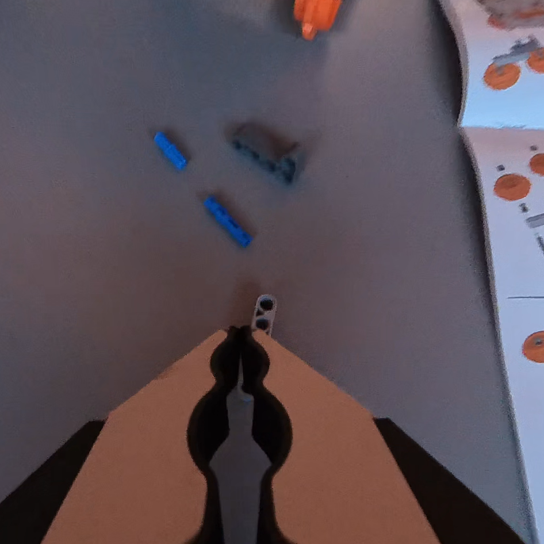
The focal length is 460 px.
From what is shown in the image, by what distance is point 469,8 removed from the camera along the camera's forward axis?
0.818ft

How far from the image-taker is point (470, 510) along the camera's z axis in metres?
0.071

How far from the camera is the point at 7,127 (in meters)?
0.198

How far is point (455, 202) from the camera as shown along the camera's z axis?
0.214 meters

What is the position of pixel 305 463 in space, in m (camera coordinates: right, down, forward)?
(0.006, 0.036, 0.080)

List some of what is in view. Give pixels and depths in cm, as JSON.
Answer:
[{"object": "grey table", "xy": [53, 60], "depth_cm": 21.6}]

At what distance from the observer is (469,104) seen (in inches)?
9.02

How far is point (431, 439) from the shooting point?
6.45 inches

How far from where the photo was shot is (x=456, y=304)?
0.191m

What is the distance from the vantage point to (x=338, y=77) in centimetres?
23.6
